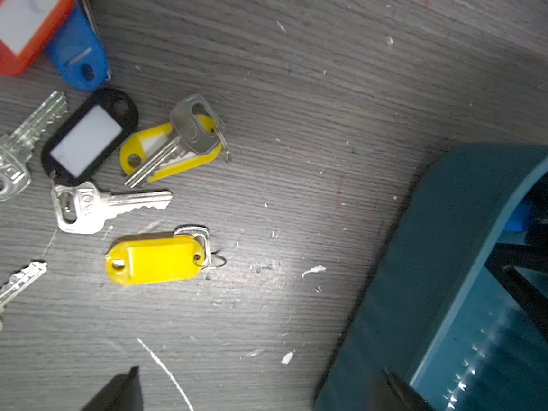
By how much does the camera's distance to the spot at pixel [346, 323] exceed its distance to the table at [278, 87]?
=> about 58 millimetres
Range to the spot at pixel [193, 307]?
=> about 178 millimetres
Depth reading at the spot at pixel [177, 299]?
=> about 173 millimetres
